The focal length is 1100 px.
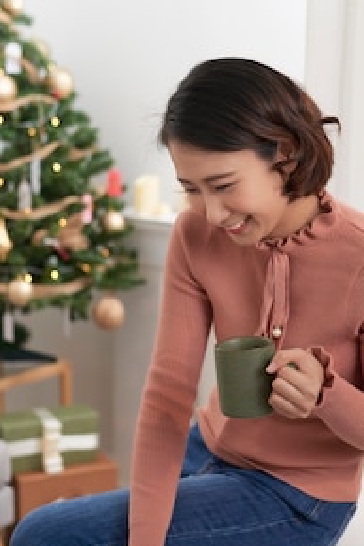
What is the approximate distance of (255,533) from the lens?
1448mm

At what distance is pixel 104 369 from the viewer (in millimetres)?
4210

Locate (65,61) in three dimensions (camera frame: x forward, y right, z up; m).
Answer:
(4.21, -0.44, 0.80)

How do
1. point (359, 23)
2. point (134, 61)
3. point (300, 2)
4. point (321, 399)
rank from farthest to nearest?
point (134, 61)
point (300, 2)
point (359, 23)
point (321, 399)

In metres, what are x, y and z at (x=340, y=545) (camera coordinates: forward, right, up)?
(1.59, 0.23, -0.39)

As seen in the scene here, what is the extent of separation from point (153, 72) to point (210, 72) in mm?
2556

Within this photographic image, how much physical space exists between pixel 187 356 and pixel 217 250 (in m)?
0.15

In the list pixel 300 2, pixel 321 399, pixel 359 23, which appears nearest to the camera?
pixel 321 399

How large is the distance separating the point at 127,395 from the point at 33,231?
0.78 metres

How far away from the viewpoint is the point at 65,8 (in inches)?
164

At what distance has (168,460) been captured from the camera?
142 cm

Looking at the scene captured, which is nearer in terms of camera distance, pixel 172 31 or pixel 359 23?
pixel 359 23

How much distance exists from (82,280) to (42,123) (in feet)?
1.74

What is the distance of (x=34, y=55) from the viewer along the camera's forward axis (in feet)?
11.9

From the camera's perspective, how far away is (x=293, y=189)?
1.36m

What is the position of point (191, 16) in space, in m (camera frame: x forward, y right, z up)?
(3.59, 0.03, 0.84)

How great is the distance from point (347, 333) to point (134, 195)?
8.11 feet

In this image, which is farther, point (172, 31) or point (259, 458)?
point (172, 31)

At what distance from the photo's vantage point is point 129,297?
4.03 meters

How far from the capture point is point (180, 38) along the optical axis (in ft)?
12.0

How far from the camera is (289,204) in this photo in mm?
1400

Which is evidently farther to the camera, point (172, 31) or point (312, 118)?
point (172, 31)

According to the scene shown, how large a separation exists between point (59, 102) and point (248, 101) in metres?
2.50
